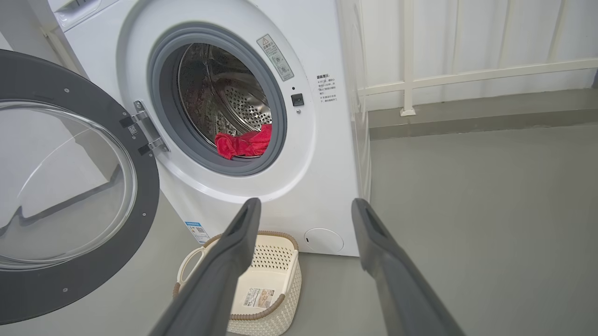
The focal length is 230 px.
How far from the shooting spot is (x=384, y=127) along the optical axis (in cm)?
106.4

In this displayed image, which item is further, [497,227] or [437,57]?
[437,57]

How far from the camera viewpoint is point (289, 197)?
0.53 meters

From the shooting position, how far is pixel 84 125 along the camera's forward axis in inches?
16.02

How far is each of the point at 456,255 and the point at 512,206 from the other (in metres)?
0.25

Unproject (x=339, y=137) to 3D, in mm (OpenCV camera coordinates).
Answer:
(74, -51, 412)

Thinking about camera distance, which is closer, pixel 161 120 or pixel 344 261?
pixel 161 120

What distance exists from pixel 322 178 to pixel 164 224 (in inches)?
31.50

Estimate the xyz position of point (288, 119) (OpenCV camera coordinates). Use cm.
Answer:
(-1.9, -8.9, 44.2)

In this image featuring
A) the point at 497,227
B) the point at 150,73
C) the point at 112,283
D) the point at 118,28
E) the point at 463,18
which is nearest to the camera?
the point at 118,28

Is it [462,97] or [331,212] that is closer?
[331,212]

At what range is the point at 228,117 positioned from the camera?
0.73 metres

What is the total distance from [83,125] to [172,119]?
0.16 m

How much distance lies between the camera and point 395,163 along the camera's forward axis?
92.6 centimetres

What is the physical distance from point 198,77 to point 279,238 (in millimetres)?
490

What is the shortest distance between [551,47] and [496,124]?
13.12 inches

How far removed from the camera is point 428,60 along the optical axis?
3.207 feet

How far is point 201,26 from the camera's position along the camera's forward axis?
38.7cm

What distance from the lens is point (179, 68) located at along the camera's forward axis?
19.78 inches

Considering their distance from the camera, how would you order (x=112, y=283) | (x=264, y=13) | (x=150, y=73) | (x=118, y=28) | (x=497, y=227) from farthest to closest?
(x=112, y=283)
(x=497, y=227)
(x=150, y=73)
(x=118, y=28)
(x=264, y=13)

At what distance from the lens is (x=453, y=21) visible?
88.2 cm

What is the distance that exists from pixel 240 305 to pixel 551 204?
869 millimetres

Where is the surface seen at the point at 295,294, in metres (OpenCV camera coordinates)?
(-0.006, 0.280, 0.494)
